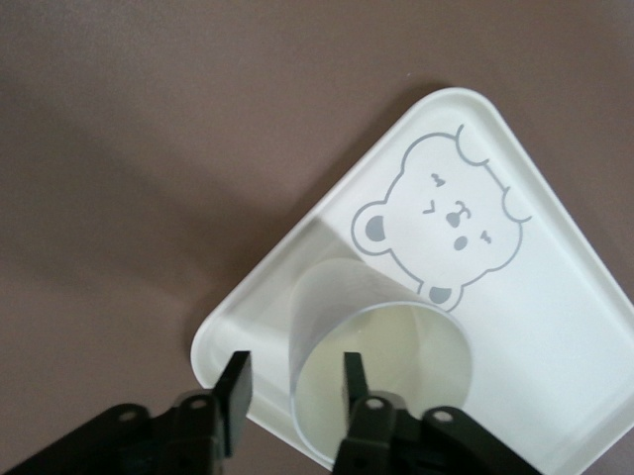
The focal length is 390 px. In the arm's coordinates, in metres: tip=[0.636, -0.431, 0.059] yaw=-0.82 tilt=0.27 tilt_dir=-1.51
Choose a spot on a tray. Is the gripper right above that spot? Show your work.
Tray: at (446, 208)
Going straight down, the gripper lands at: (296, 386)
Gap right in the image ≈ 0.100 m
Gap up in the image ≈ 0.061 m
Image right, in the arm's axes = (cos(yaw), sin(yaw)) = (cos(-0.82), sin(-0.82)) = (0.682, -0.731)
Image up, in the arm's axes = (-sin(yaw), cos(yaw)) = (0.731, 0.682)
Move = gap right × image right + gap up × image up = 0.100 × (0.682, -0.731) + 0.061 × (0.731, 0.682) = (0.113, -0.031) m
Target = tip + move = (0.636, -0.431) + (0.113, -0.031) = (0.749, -0.462) m
Distance to move = √(0.113² + (-0.031)²) = 0.117 m
Lined up (within 0.02 m)? 0.117 ≥ 0.02, so no
